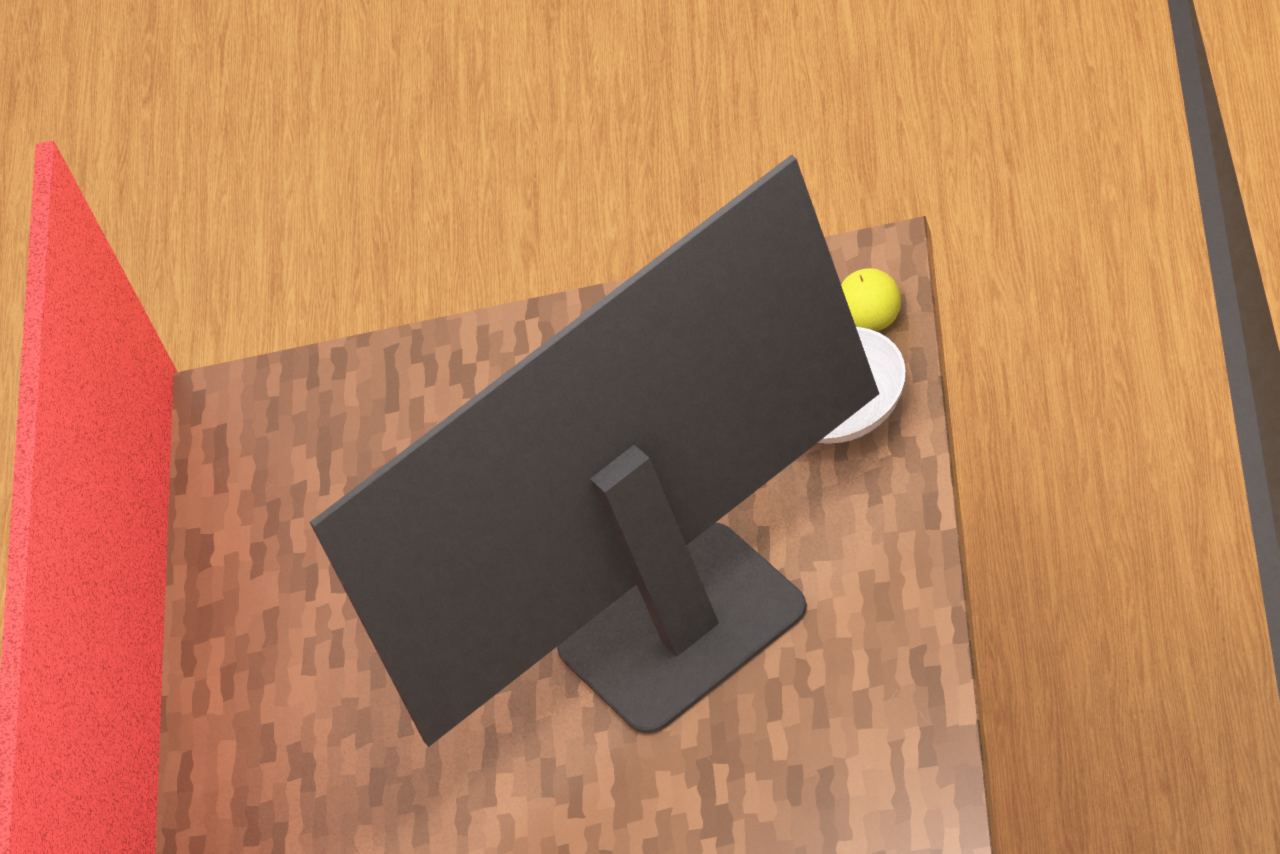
Tell me the distance from the viewpoint to the monitor at pixel (614, 482). Report lengths in m. Digits only.
4.35

Tell me the distance from the viewpoint to the spot at (502, 687). Report lengths in m. Digits only.
4.45

Tell me the distance from the viewpoint to the spot at (479, 670). Report lengths in m. Digits only.
4.42

Tell me the distance from the viewpoint to the spot at (89, 652). Report lengths in m. Digits only.
4.50

Tell me the distance from the viewpoint to the spot at (606, 620). Report lengths in m. Digits only.
4.60

